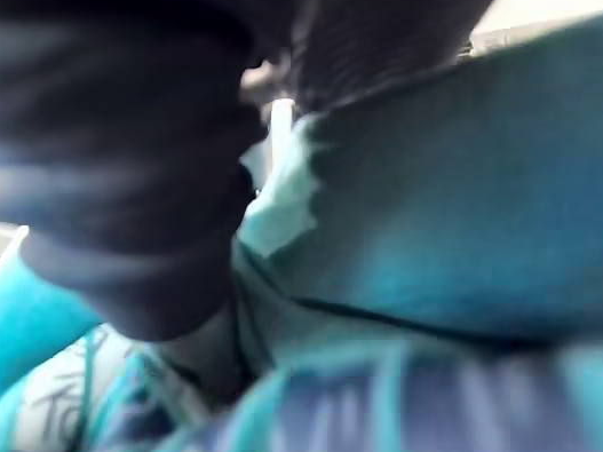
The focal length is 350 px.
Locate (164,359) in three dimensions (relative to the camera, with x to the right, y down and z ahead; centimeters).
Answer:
(-3.2, 3.1, 7.9)

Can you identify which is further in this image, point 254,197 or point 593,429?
point 254,197

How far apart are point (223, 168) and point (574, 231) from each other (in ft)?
0.206

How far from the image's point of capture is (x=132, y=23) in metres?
0.041

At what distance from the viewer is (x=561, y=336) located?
7.0 cm

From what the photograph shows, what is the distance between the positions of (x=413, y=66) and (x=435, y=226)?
0.120 ft

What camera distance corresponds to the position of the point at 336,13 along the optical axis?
6.3 centimetres

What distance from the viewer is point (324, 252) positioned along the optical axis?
0.088m

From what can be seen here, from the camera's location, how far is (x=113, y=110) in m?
0.044

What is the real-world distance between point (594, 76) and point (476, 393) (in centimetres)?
5.6

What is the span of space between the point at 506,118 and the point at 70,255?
0.085 meters

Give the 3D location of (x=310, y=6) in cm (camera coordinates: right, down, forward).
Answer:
(0.2, -3.7, 5.9)

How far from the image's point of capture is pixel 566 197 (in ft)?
0.209

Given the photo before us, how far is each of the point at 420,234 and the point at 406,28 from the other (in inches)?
1.66

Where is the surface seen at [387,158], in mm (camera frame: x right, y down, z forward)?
(20, -15, 80)

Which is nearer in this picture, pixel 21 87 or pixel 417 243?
pixel 21 87

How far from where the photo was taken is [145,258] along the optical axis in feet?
0.201

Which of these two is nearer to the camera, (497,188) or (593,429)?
(593,429)

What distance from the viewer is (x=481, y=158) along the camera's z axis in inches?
2.81

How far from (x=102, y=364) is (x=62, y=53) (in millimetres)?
65

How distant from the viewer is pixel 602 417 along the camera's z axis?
47mm
